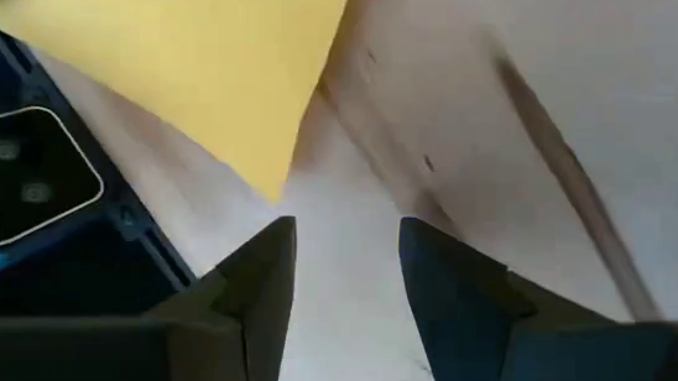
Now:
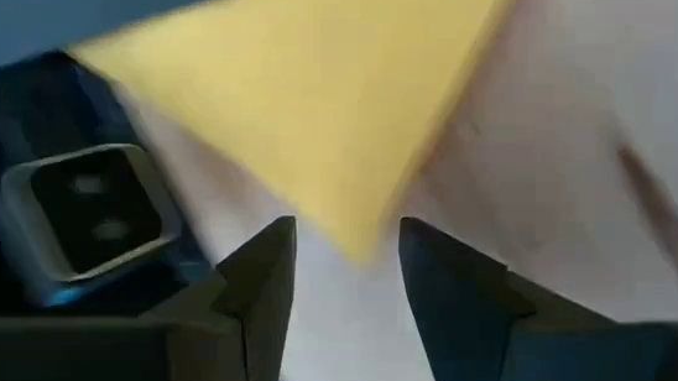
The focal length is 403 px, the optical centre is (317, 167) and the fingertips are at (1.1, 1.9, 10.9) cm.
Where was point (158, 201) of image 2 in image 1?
[94, 162]
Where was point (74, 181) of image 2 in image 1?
out of view
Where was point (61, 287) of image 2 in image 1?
out of view
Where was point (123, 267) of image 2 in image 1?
[57, 227]
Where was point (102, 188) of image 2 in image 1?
[19, 153]
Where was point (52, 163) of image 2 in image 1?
out of view
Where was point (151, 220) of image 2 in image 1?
[84, 181]
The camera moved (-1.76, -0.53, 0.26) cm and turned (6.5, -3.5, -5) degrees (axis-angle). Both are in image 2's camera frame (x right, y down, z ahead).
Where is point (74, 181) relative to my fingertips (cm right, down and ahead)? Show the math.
Match in image 1: out of view, so can't triangulate
Depth by eye: about 14.2 cm
Right of the camera = (x - centre x) * depth / focal length = (74 - 317) * 14.2 / 403 = -8.6 cm
Down from the camera = (y - centre y) * depth / focal length = (181 - 167) * 14.2 / 403 = 0.5 cm
From the fingertips = (right, down, depth) - fingertips = (-8.6, 0.5, 14.2) - (1.1, 1.9, 10.9) = (-9.7, -1.4, 3.3) cm
Between the fingers? no
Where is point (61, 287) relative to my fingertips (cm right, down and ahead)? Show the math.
Match in image 1: out of view, so can't triangulate
Depth by eye: about 12.8 cm
Right of the camera = (x - centre x) * depth / focal length = (61 - 317) * 12.8 / 403 = -8.1 cm
Down from the camera = (y - centre y) * depth / focal length = (287 - 167) * 12.8 / 403 = 3.8 cm
From the fingertips = (right, down, depth) - fingertips = (-8.1, 3.8, 12.8) - (1.1, 1.9, 10.9) = (-9.2, 1.9, 1.9) cm
Between the fingers? no
